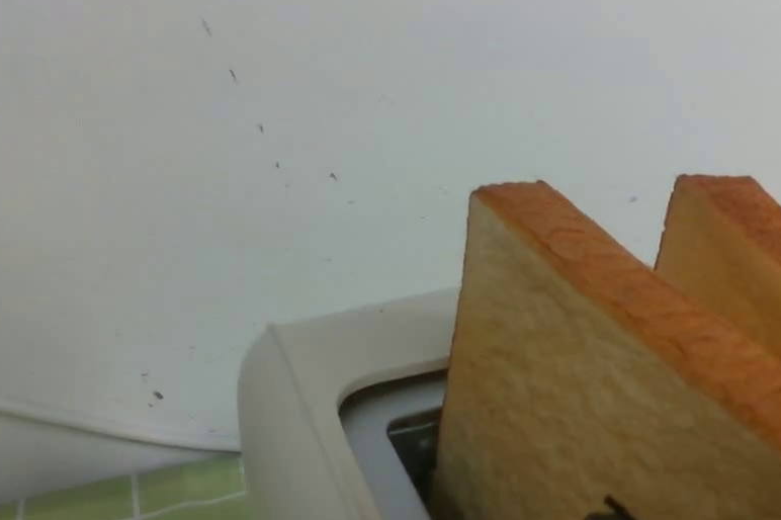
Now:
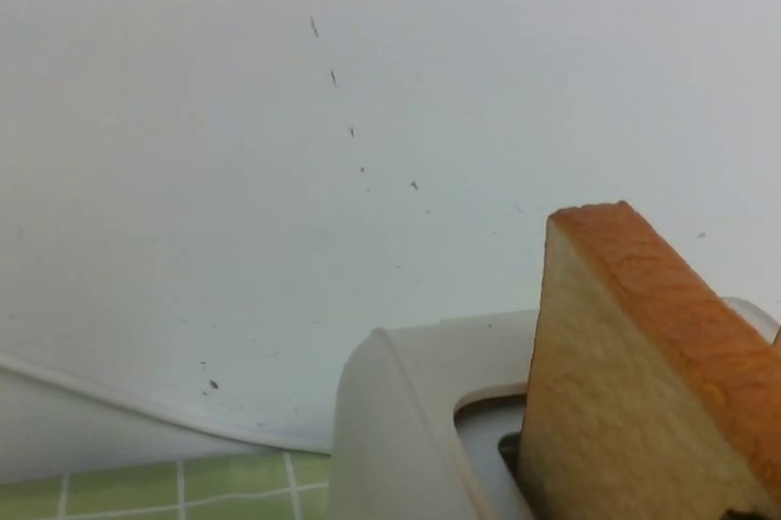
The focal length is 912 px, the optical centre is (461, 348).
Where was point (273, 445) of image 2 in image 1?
[226, 450]
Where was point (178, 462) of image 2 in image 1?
[132, 476]
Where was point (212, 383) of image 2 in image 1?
[157, 394]
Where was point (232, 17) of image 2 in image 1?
[126, 30]
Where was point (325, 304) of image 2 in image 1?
[259, 305]
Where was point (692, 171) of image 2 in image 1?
[612, 140]
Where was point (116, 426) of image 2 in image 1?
[65, 446]
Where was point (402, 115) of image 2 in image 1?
[312, 112]
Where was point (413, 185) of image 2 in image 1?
[332, 180]
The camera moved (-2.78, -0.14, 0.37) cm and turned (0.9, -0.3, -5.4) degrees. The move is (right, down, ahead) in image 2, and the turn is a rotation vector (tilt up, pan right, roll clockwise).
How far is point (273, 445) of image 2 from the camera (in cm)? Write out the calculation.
Same point in image 1: (226, 450)
Lens distortion: small
Corrected for the turn = (226, 450) rotated by (-0.9, 0.3, 5.4) degrees = (221, 442)
Shift in x = 221 - 273 = -52 px
Pixels from centre = 221 - 461 = -240 px
Depth = (focal length · move right - pixels from centre · move ahead) / shift = (912 · (-2.78) - (-240) · 0.37) / (-52) = (-2535.36 - (-88.8)) / (-52) = -2446.56 / (-52) = 47.0 cm
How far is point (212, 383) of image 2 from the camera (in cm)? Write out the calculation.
Same point in image 1: (157, 394)
Lens distortion: small
Corrected for the turn = (157, 394) rotated by (-0.9, 0.3, 5.4) degrees = (158, 380)
Shift in x = 158 - 212 = -54 px
Pixels from centre = 158 - 461 = -303 px
Depth = (focal length · move right - pixels from centre · move ahead) / shift = (912 · (-2.78) - (-303) · 0.37) / (-54) = (-2535.36 - (-112.11)) / (-54) = -2423.25 / (-54) = 44.9 cm
